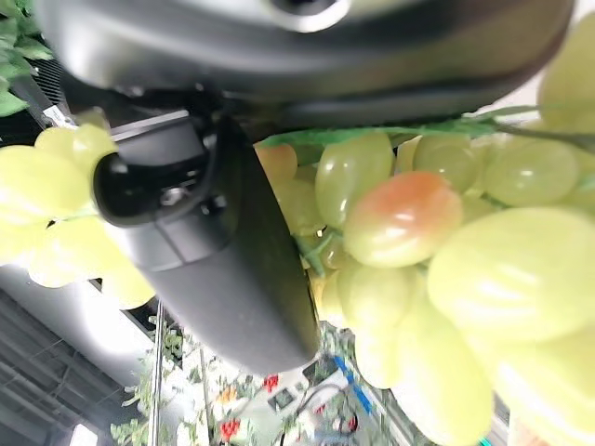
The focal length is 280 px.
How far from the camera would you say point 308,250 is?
3.32 inches

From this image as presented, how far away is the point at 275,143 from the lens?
7.8 cm

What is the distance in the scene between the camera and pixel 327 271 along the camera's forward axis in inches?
3.64

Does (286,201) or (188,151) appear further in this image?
(286,201)

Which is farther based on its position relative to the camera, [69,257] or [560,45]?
[69,257]

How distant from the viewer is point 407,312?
0.072 meters

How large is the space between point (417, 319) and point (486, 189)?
3.9cm

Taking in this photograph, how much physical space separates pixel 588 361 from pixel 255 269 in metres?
0.065

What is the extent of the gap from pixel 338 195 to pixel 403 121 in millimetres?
23

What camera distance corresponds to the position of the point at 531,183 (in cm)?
6.7

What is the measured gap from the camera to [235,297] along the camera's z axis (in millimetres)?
64

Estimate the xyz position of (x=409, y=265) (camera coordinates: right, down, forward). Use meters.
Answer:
(0.027, 0.008, 0.068)

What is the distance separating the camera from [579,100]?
6.4 cm

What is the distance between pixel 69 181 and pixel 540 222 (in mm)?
108

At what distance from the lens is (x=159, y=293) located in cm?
6.2

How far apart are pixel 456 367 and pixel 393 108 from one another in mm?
61

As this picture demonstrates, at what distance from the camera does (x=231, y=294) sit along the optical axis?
6.3 centimetres

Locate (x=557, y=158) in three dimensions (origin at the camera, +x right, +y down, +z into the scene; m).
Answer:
(0.060, -0.017, 0.065)

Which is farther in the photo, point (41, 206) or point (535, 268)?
point (41, 206)

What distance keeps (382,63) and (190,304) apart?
6.1cm

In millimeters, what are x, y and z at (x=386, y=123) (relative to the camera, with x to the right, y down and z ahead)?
(21, -26, 66)
